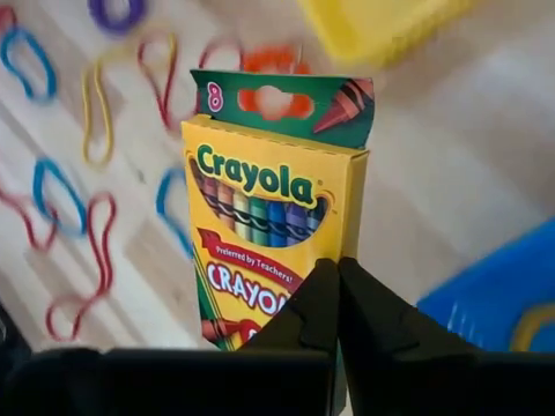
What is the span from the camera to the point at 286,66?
0.24m

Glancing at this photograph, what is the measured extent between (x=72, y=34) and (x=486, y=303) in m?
0.36

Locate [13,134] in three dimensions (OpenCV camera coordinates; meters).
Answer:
(-0.235, -0.065, 0.348)

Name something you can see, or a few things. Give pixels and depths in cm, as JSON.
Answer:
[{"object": "yellow-green crayon box", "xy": [265, 220], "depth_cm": 11.5}]

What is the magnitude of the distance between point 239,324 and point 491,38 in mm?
192

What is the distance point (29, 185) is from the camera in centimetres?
34.2

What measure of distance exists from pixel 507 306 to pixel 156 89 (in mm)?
269

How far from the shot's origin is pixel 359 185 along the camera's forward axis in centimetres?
9.7

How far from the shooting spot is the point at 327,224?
0.10 metres

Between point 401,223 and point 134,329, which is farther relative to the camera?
point 134,329

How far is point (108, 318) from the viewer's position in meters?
0.31

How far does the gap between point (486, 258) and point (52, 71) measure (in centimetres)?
35.7

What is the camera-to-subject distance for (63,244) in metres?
0.33

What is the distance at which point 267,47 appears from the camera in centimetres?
24.5

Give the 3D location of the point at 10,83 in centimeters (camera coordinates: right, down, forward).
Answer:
(-23.6, -11.0, 34.6)

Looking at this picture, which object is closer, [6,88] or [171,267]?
[171,267]

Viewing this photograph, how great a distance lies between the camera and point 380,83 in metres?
0.22

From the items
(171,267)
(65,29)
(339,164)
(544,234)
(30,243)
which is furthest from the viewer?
(30,243)
